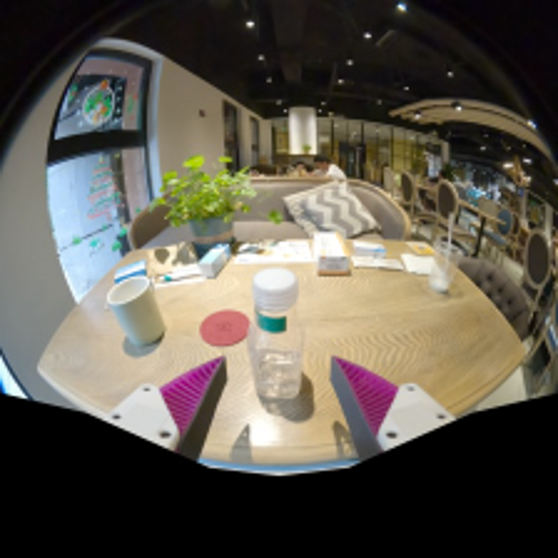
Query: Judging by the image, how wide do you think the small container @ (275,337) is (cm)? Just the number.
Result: 5.1
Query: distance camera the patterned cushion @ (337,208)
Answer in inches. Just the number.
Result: 50.4
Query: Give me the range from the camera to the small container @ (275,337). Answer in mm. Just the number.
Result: 199
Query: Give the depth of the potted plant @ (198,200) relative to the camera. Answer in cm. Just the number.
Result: 53.1
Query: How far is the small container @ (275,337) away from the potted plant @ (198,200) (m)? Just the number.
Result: 0.475
